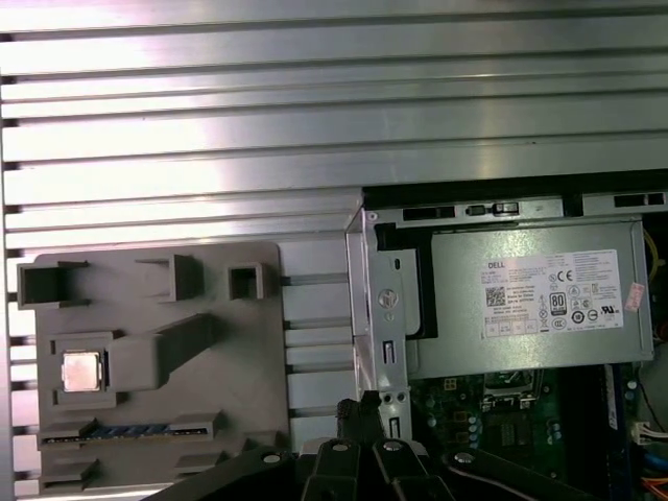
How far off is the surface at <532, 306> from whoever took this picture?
~22.3cm
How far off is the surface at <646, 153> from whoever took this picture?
~39.0cm
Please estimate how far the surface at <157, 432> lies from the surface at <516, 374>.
~31.4cm
